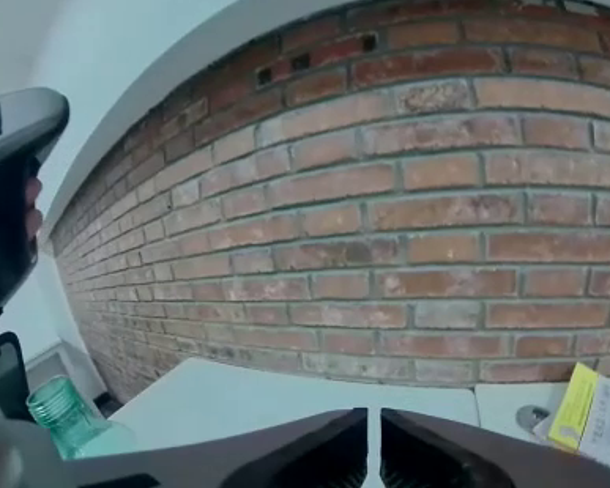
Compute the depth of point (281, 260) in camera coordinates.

18.3 in

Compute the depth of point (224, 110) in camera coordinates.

19.1 in

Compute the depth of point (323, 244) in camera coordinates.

16.4 in

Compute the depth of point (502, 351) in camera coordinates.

11.0 in

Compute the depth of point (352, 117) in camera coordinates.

14.3 in

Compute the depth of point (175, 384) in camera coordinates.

21.7 in

